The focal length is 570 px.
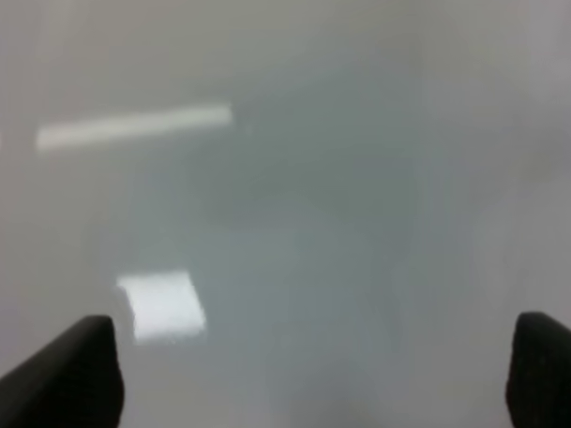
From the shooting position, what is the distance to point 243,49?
251 mm

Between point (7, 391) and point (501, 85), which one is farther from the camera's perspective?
point (501, 85)

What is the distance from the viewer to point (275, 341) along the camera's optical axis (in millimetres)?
260

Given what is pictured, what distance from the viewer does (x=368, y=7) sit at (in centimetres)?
25.3

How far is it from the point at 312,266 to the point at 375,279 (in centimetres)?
3.0

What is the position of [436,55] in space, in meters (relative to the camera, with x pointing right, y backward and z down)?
(0.068, -0.258, -0.071)

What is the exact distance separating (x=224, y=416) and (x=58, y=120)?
5.86 inches

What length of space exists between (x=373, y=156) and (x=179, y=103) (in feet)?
0.303

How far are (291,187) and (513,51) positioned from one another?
0.116m

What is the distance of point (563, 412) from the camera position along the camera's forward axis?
9.9cm

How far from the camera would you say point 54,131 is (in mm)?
251

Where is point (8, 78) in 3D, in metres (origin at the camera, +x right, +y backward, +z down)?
(-0.116, -0.243, -0.057)

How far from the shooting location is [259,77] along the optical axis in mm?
257

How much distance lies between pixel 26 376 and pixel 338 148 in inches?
7.72

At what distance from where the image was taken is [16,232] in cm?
26.4

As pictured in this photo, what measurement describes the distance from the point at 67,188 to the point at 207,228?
0.212ft

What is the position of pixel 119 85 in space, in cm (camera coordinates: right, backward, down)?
(-7.2, -25.0, -5.6)

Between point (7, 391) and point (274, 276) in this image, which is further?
point (274, 276)

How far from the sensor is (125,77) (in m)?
0.249

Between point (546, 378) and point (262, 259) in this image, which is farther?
point (262, 259)

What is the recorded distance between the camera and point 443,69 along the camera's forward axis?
0.260 metres
